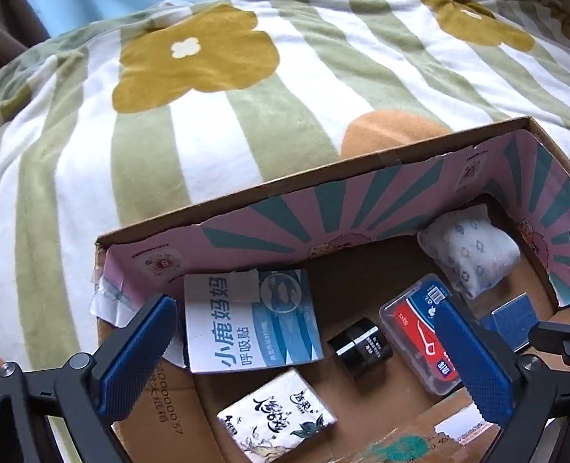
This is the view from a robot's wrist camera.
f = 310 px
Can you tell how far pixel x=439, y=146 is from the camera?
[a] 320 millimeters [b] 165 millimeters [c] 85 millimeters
b
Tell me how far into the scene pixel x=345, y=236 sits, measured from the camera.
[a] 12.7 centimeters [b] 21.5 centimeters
b
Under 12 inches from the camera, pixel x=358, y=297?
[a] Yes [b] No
a
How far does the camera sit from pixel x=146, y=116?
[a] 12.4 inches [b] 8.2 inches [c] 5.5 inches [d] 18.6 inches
a
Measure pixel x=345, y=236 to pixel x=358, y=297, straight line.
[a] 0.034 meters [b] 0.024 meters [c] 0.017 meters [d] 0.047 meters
d
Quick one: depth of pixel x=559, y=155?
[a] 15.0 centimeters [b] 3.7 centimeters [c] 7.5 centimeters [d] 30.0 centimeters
a
